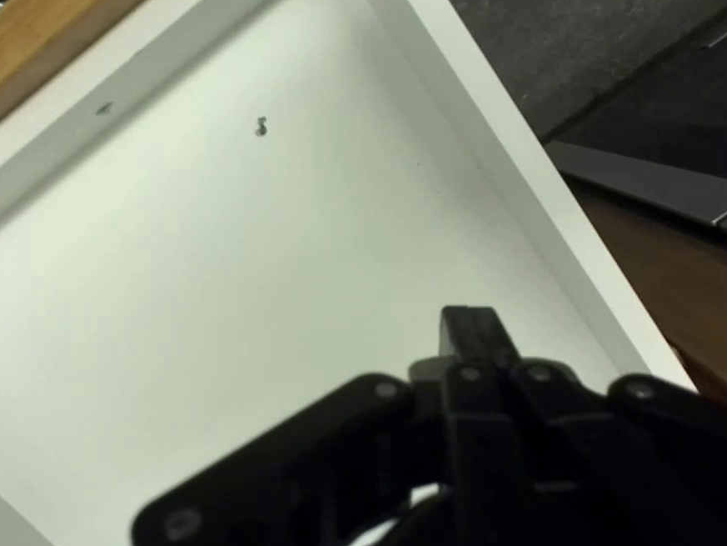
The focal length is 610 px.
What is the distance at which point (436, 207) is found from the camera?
34.7 cm

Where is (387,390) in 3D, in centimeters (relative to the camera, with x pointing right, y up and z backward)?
(0.5, -2.3, -12.0)

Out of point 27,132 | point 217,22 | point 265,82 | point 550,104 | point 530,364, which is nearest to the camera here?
point 530,364

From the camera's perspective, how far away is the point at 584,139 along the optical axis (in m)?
0.82

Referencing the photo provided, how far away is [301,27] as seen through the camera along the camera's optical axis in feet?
1.02

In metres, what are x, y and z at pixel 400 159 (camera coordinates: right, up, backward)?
(0.020, 0.062, -0.336)

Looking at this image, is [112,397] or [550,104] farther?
[550,104]

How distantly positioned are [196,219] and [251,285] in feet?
0.16

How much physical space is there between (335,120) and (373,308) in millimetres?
111

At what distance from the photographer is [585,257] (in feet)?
0.87

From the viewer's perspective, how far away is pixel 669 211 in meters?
0.52

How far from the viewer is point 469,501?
8.4 cm

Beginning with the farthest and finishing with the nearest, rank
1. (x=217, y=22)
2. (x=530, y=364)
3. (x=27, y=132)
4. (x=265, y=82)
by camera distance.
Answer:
(x=265, y=82) → (x=217, y=22) → (x=27, y=132) → (x=530, y=364)

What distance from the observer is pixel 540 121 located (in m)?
1.07

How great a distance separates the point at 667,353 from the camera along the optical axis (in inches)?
11.00

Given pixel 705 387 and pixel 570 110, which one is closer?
pixel 705 387

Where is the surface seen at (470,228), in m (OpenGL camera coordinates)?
(0.062, 0.026, -0.355)

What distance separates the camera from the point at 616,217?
62.3 cm

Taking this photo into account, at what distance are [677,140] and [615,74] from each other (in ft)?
1.58

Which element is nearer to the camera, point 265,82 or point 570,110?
point 265,82

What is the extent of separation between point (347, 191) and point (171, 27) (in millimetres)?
129

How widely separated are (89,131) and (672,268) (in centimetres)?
43.3

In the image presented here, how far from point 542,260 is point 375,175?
11.3 cm
